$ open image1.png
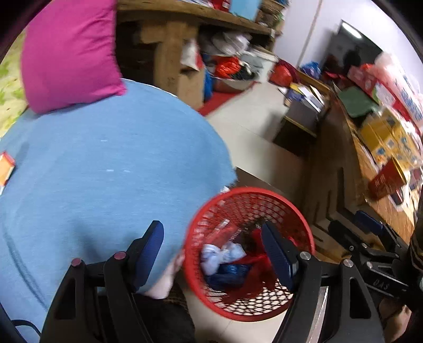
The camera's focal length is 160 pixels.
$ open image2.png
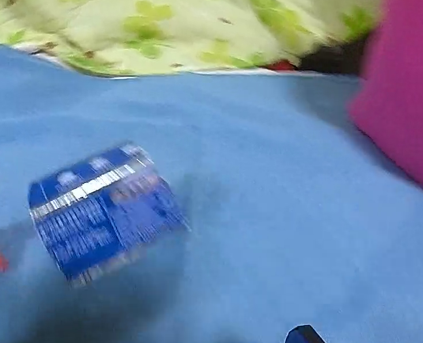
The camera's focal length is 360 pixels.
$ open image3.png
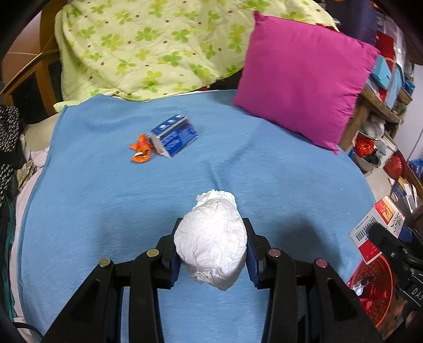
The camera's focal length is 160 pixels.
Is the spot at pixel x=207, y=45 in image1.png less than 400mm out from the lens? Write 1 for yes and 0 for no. 0
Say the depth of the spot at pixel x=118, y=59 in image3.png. approx. 544mm
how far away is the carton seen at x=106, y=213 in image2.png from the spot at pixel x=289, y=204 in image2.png approx. 138mm
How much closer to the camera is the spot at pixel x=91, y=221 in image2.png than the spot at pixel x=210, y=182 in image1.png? 80mm
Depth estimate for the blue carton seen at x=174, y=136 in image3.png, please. approx. 328mm
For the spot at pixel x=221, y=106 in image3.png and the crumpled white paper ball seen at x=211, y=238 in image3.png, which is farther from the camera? the spot at pixel x=221, y=106 in image3.png
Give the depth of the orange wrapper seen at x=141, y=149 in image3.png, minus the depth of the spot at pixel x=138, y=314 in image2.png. 136mm
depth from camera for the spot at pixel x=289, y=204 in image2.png approx. 270mm
